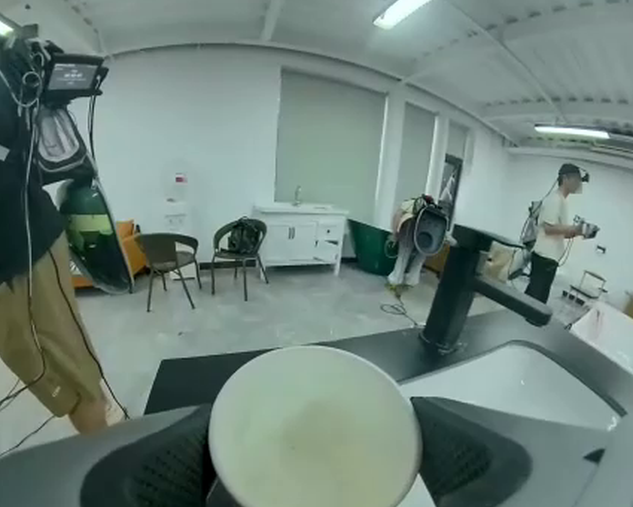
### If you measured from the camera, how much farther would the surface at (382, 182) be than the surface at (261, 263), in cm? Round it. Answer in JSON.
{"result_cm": 100}

